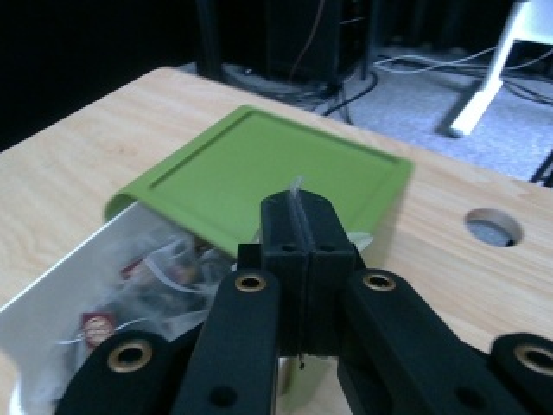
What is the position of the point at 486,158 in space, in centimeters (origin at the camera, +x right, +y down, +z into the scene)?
(74.5, -17.5, 137.4)

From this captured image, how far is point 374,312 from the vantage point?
66mm

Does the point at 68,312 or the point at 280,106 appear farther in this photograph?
the point at 280,106

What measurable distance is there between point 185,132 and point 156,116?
2.59 inches

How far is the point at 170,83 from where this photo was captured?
1.961ft

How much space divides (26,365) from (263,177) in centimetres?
17.5

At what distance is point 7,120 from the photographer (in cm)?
92.2

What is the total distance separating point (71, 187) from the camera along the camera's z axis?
42.4 cm

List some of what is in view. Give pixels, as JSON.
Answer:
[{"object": "thin white string", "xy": [296, 184]}]

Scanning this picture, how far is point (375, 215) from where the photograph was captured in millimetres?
206

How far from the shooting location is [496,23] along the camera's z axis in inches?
69.33

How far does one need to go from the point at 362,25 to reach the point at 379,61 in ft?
1.393

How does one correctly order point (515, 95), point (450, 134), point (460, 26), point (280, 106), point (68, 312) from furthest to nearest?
1. point (460, 26)
2. point (515, 95)
3. point (450, 134)
4. point (280, 106)
5. point (68, 312)

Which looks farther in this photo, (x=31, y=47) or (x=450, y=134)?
(x=450, y=134)

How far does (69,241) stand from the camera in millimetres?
366

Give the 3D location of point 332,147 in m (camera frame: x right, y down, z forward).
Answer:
(0.038, -0.041, 0.259)

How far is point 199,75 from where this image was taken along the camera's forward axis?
156.3 cm

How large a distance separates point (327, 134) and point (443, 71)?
1.849m
